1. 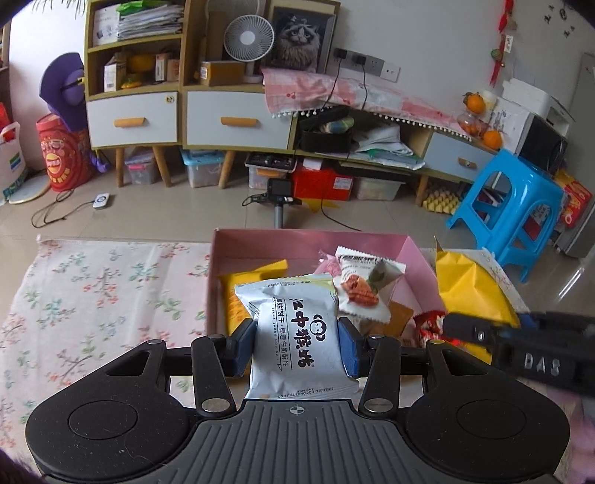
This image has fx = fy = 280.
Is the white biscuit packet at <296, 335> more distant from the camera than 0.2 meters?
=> No.
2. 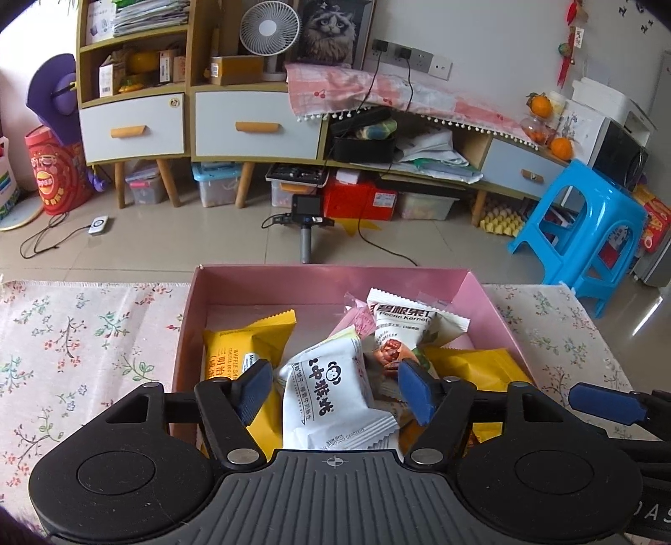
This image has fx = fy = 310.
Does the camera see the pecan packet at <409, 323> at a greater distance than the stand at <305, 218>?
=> No.
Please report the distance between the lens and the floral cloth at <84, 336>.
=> 0.213 meters.
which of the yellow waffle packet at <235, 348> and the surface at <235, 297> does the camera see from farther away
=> The surface at <235, 297>.
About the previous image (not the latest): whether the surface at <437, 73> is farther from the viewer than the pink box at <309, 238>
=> Yes.
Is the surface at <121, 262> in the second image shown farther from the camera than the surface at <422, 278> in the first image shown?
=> Yes.
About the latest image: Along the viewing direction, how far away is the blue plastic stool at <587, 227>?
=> 0.718 meters.
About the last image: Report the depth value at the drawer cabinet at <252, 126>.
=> 0.759 meters.
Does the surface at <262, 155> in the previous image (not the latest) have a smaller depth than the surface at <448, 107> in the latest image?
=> No.
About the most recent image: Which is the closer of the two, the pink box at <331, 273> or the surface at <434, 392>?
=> The surface at <434, 392>.
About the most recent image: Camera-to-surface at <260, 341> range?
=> 0.194 meters.
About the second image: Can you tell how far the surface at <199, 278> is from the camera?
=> 0.227 meters.
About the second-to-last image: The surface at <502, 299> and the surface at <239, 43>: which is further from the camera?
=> The surface at <239, 43>.
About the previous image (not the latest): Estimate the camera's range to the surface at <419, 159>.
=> 1.003 meters.
